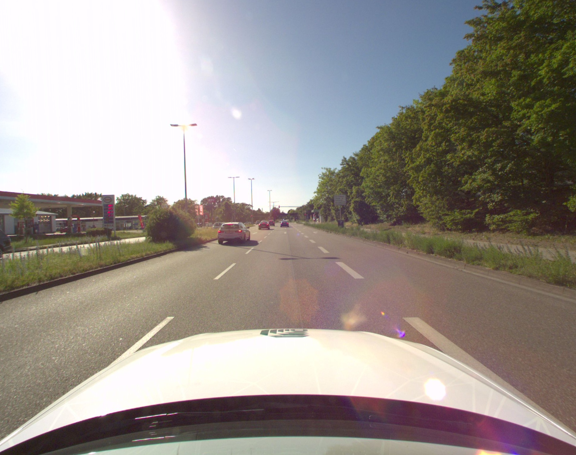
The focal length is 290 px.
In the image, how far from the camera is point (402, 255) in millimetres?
11950

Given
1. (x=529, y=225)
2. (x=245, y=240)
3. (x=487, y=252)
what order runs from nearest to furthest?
(x=487, y=252)
(x=529, y=225)
(x=245, y=240)

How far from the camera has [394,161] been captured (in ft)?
85.5

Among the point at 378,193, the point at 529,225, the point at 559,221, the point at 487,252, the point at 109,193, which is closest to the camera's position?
the point at 487,252

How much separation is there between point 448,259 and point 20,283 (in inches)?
460

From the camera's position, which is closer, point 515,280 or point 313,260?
point 515,280

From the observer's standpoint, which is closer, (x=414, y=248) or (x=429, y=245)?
(x=429, y=245)

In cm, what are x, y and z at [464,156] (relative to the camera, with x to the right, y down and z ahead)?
(882, -354, 1468)

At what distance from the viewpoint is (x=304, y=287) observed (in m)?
6.47

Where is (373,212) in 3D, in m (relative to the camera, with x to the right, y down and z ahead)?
(10.90, -1.94, 37.20)

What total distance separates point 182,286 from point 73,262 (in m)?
4.59

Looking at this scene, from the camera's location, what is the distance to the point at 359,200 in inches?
1444

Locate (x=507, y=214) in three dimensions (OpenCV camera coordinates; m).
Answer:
(10.53, -0.65, 14.25)

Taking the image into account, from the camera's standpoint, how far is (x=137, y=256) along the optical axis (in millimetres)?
11362

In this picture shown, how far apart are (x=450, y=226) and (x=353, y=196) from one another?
2182cm

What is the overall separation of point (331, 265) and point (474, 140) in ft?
30.6

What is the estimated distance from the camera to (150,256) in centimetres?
1211

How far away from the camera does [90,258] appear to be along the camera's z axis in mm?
9354

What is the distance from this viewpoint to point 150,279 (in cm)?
754

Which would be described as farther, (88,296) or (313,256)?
(313,256)

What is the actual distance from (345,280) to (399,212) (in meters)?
21.0

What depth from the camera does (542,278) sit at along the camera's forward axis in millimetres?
6280

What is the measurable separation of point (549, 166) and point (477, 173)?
14.2ft
